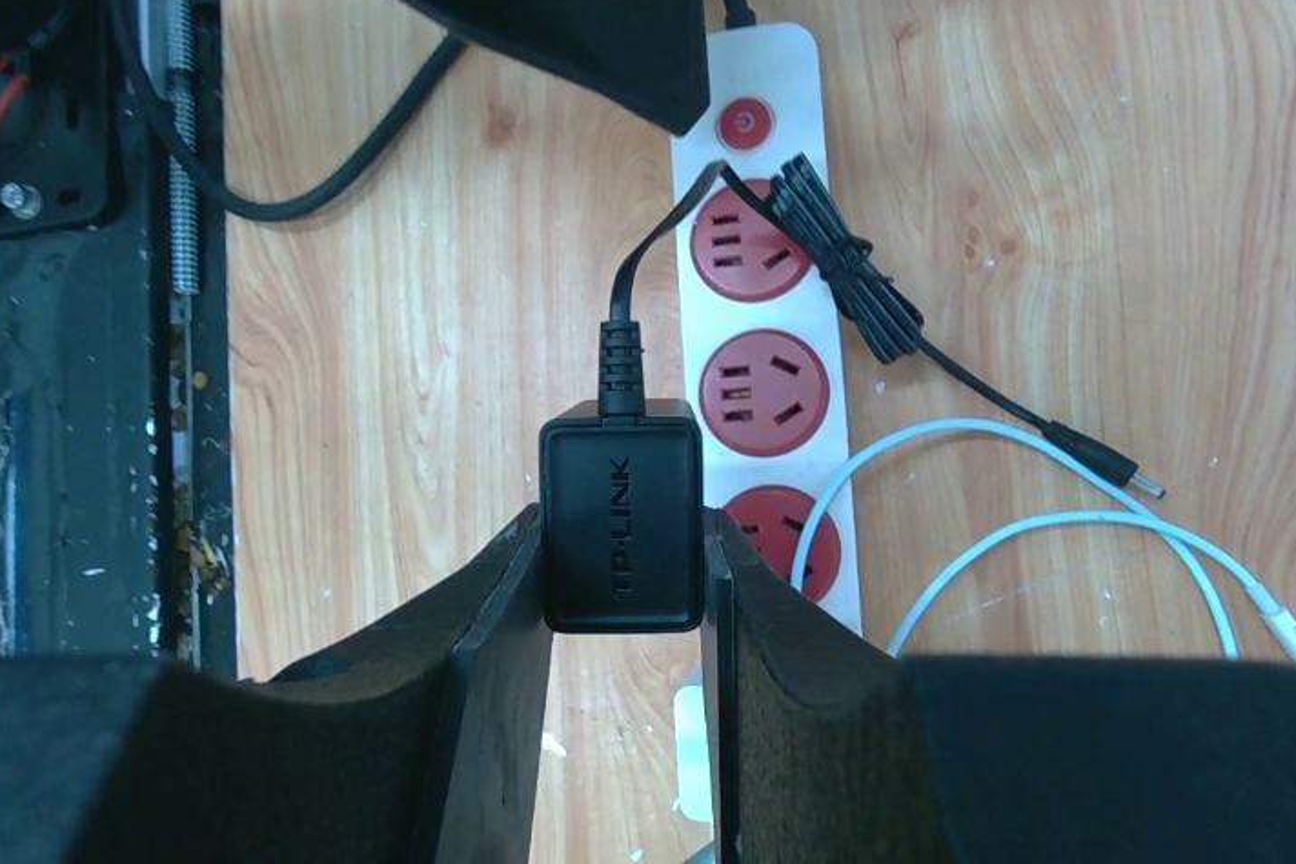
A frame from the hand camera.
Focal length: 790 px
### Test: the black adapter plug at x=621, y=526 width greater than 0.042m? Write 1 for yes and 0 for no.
0

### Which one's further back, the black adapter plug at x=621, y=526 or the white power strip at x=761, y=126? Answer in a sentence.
Comparing the white power strip at x=761, y=126 and the black adapter plug at x=621, y=526, the more distant object is the white power strip.

